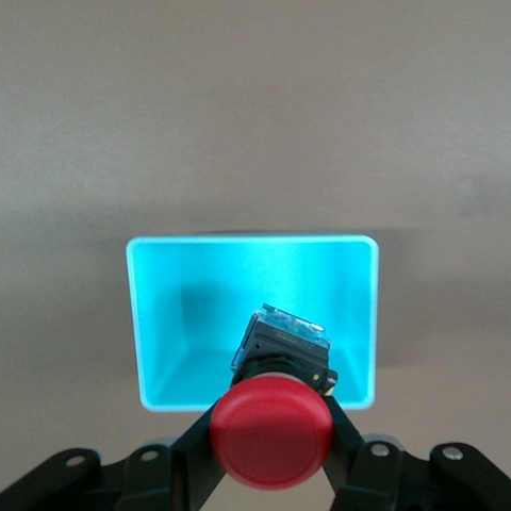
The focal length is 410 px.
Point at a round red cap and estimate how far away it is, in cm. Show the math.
Location: (270, 425)
Endpoints: (210, 429), (331, 435)
Size in the image = sqrt((331 - 210)^2 + (435 - 429)^2) = 121 px
Physical size ≈ 3.8 cm
Distance = focal length * physical size / size in the image = 410 * 3.8 / 121 = 12.9 cm
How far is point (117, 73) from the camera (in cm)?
28.0
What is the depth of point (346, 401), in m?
0.259
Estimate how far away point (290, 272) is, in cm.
30.8
